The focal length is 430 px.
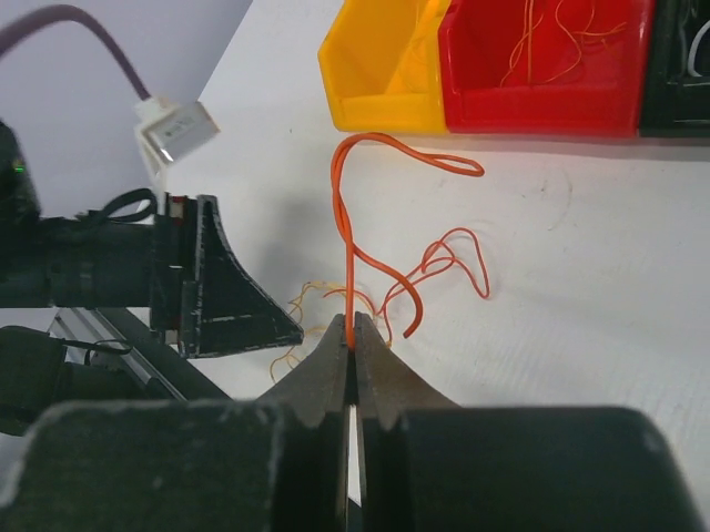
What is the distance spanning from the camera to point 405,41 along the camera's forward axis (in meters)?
0.412

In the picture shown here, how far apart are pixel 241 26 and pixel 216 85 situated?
131 millimetres

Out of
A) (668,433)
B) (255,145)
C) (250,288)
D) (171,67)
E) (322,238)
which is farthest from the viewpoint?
(171,67)

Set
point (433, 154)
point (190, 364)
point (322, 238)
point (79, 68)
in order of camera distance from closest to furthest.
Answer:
point (433, 154)
point (322, 238)
point (190, 364)
point (79, 68)

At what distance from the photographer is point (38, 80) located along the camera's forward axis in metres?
0.610

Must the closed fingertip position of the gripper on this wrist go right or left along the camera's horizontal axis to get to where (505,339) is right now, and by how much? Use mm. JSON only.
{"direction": "right", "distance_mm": 89}

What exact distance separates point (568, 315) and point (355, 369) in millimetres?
184

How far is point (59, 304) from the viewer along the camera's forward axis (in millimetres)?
250

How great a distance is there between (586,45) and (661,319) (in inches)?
7.81

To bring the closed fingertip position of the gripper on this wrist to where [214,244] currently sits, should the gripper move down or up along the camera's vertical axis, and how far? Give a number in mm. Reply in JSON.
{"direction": "up", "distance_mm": 34}

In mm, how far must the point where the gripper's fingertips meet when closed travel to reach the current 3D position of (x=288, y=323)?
146

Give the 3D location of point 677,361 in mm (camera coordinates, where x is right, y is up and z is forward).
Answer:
(152, -43, 203)

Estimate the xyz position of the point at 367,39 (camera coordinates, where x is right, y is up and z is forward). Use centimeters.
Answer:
(1.0, 20.6, 38.1)

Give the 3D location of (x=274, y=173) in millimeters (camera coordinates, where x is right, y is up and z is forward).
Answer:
(-89, 107, 472)

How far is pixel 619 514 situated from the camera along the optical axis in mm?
29

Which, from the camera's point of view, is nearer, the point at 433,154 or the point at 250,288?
the point at 250,288

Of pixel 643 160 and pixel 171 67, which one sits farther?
pixel 171 67

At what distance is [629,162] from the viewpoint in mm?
253

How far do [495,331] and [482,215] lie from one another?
84 mm

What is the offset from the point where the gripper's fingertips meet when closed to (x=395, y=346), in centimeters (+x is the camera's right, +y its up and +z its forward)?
(2.8, -3.3, 14.7)

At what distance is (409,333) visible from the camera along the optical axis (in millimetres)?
294

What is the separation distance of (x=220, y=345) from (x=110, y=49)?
2.063 ft

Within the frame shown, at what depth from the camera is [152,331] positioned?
0.260 meters

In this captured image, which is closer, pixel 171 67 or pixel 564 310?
pixel 564 310

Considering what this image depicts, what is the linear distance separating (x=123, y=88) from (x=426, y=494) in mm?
818

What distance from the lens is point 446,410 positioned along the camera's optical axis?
0.111 feet

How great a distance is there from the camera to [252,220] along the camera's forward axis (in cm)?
46.3
